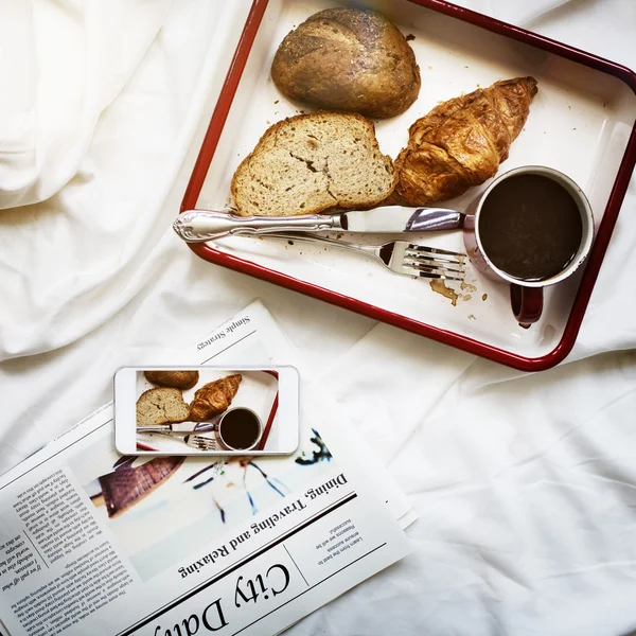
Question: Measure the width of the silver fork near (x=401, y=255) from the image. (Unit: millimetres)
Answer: roughly 24mm

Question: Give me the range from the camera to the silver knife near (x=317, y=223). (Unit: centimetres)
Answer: roughly 67.6cm

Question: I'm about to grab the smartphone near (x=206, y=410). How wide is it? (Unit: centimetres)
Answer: roughly 6.8cm

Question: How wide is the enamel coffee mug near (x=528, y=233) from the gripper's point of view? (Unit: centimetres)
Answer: roughly 8.9cm

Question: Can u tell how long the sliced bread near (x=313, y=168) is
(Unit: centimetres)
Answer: roughly 12.0cm

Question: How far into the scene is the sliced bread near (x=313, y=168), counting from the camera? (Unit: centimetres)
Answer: roughly 71.0cm

